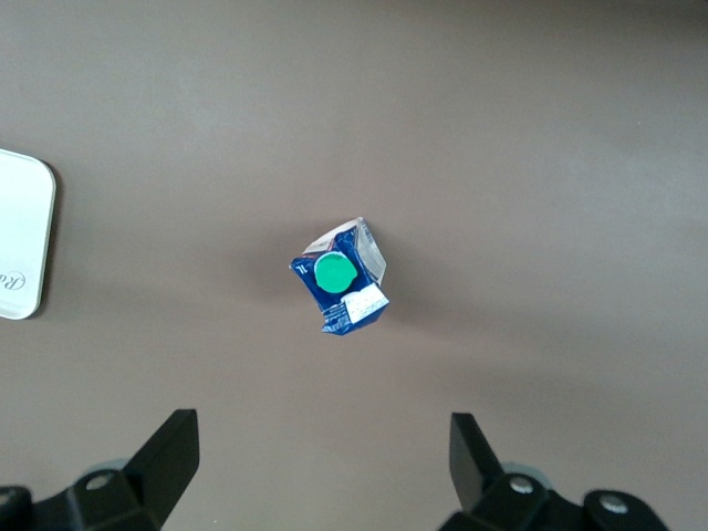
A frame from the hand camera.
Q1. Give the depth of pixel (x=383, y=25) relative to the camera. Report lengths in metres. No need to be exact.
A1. 0.50

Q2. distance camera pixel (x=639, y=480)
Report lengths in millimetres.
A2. 577

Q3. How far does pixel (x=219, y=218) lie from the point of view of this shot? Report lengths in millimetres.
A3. 547

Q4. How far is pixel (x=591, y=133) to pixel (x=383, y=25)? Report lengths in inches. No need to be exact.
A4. 11

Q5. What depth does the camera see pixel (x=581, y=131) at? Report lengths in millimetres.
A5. 508

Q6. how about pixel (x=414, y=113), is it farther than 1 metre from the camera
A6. nope

